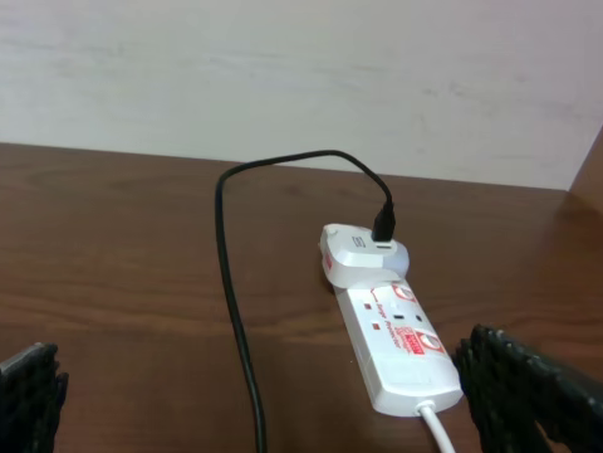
In the wrist camera view, aligning the jaws with the white plug at (410, 375) takes a move of 11 cm right and 13 cm down.
Projected onto the approach axis, the distance from the fingertips to the white plug at (410, 375) comes to 13 cm.
